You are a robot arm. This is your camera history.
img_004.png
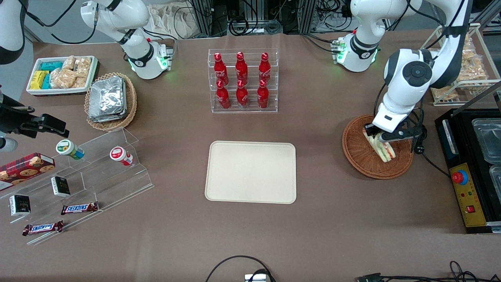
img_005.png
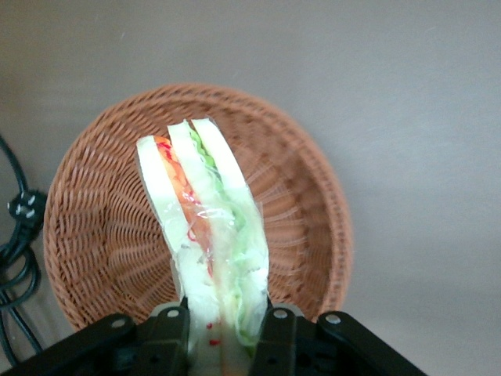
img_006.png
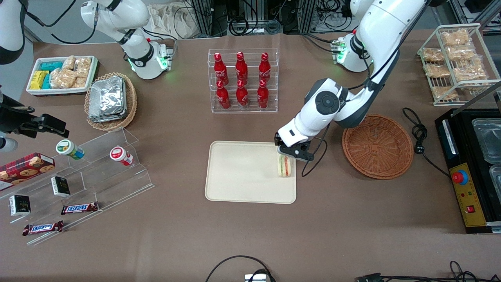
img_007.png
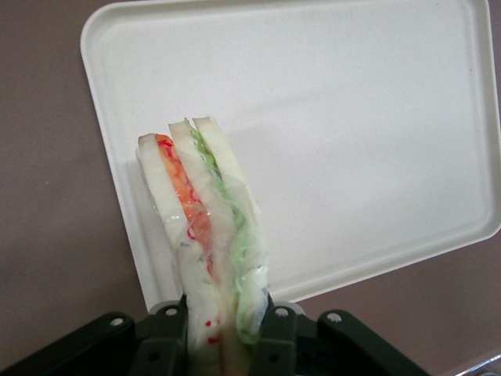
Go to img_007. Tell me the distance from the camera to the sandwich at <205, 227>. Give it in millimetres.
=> 151 millimeters.
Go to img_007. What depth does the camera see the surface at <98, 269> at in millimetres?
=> 245 millimeters.
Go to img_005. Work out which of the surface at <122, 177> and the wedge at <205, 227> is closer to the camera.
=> The wedge at <205, 227>.
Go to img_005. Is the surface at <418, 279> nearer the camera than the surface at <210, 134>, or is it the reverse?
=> The surface at <210, 134>.
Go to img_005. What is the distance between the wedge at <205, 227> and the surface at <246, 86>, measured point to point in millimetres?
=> 216 millimeters.
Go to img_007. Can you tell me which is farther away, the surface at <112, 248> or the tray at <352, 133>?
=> The tray at <352, 133>.
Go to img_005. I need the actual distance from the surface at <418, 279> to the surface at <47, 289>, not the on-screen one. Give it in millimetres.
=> 421 millimeters.
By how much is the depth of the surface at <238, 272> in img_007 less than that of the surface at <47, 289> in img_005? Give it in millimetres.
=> 221 millimeters.
